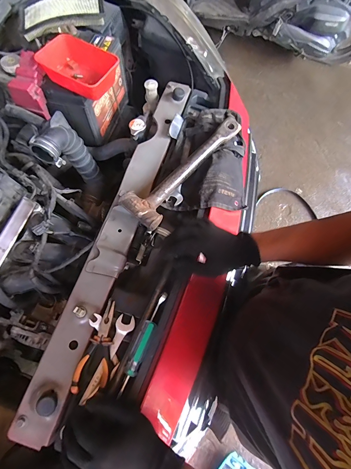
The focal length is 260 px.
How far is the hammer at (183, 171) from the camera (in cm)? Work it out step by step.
Edges: (231, 117), (138, 221)
Actual size across the view: about 31.5 cm
Apparent size = sqrt((231 - 138)^2 + (221 - 117)^2) = 140 px
Distance = focal length * actual size / apparent size = 260 * 31.5 / 140 = 58.5 cm
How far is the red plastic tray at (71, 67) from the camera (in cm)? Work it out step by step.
Edges: (37, 51), (113, 85)
Actual size across the view: about 19.7 cm
Apparent size = sqrt((113 - 37)^2 + (85 - 51)^2) = 83 px
Distance = focal length * actual size / apparent size = 260 * 19.7 / 83 = 61.7 cm
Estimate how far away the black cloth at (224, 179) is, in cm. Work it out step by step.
Edges: (221, 148), (221, 209)
Actual size across the view: about 14.1 cm
Apparent size = 209 - 148 = 61 px
Distance = focal length * actual size / apparent size = 260 * 14.1 / 61 = 60.1 cm
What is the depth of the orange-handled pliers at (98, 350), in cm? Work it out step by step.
Edges: (114, 301), (79, 404)
Actual size across the view: about 18.7 cm
Apparent size = sqrt((114 - 79)^2 + (404 - 301)^2) = 109 px
Distance = focal length * actual size / apparent size = 260 * 18.7 / 109 = 44.6 cm
